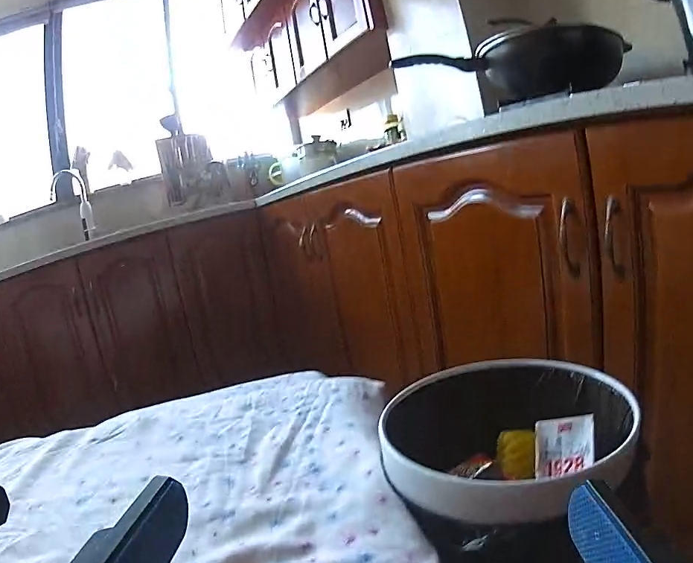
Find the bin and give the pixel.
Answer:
(508, 433)

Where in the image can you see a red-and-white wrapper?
[563,448]

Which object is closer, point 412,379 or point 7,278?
point 412,379

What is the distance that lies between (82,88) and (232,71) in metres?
0.811

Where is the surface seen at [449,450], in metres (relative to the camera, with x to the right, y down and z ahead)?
(0.093, 0.152, 0.388)

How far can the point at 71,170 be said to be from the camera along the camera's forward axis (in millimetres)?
1793

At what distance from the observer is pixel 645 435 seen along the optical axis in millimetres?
515

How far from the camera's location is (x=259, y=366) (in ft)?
5.664

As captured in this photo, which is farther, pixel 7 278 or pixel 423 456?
pixel 7 278

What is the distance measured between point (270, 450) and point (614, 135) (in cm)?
52.7

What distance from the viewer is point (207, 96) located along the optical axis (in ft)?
7.296

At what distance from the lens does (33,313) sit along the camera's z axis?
4.360 feet

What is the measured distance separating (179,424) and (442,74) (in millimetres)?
1053

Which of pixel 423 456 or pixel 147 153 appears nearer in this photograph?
pixel 423 456

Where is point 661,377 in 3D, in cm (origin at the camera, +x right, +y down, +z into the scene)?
(40.9, 11.3, 48.5)

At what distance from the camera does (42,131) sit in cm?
186.9

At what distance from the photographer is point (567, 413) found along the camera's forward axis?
1.181 ft

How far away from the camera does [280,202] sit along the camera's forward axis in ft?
4.848

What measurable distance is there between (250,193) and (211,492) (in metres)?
1.832
